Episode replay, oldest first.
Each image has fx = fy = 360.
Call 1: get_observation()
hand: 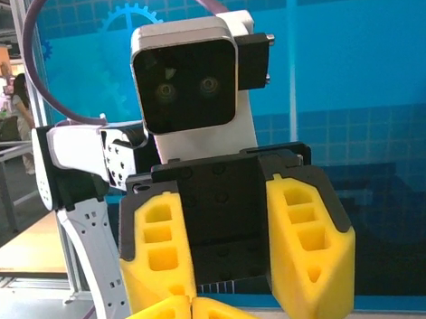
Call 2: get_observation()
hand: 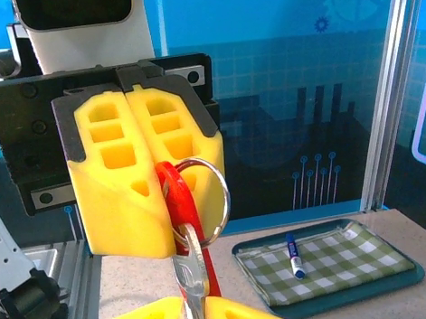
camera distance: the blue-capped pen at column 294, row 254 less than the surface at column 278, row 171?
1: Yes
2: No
1
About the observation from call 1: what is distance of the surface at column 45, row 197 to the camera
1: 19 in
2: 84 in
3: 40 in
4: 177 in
1
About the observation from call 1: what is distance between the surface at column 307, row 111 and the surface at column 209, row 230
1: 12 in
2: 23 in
2
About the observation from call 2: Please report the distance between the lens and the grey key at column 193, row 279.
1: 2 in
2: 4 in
2
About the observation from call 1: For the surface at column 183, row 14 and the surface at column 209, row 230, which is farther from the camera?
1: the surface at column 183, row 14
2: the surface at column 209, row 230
1
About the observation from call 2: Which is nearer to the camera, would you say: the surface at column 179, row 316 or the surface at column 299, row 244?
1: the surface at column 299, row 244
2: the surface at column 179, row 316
2
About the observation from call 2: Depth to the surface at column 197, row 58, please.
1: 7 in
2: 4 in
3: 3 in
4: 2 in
1
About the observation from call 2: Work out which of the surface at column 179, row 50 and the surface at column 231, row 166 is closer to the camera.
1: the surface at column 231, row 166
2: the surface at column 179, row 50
2
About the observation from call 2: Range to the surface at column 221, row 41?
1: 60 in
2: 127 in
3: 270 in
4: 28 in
4
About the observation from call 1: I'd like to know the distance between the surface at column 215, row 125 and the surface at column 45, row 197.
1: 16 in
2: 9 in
1
